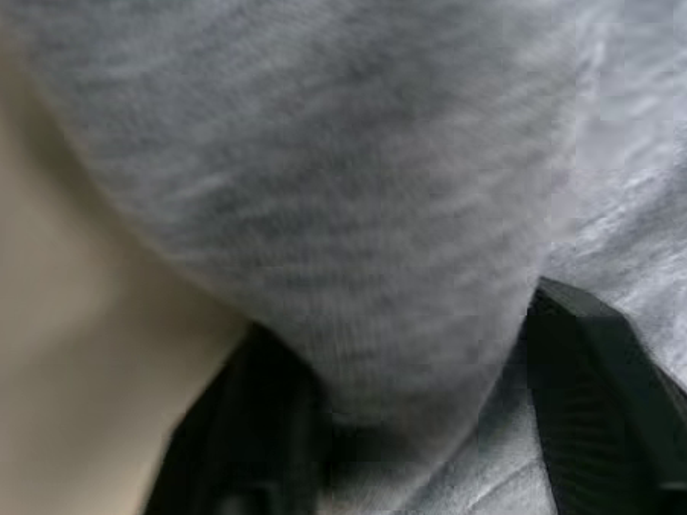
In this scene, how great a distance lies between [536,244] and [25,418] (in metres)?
0.07

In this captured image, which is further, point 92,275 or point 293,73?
point 92,275

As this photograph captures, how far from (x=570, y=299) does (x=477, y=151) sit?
2.4 centimetres

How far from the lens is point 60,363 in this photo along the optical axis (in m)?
0.08

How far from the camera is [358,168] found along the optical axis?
5.9 centimetres

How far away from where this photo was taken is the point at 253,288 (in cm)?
6.4

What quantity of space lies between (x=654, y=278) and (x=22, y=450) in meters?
0.10

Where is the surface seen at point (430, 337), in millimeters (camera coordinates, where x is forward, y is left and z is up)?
(65, -9, -9)

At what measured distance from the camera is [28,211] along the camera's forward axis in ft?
0.24

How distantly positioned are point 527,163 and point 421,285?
0.056 ft

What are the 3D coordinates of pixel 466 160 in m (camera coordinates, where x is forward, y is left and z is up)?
(0.060, -0.012, 0.010)

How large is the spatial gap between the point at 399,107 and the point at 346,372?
0.03 m

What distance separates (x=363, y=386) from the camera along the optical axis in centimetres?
6.7

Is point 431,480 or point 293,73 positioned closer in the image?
point 293,73

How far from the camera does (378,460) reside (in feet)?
0.26

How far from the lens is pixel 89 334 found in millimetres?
83

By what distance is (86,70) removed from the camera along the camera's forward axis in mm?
55

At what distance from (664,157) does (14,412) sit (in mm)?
96

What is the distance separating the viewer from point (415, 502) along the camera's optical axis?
8.9 centimetres

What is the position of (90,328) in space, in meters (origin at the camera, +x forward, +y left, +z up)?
(0.083, 0.034, -0.010)
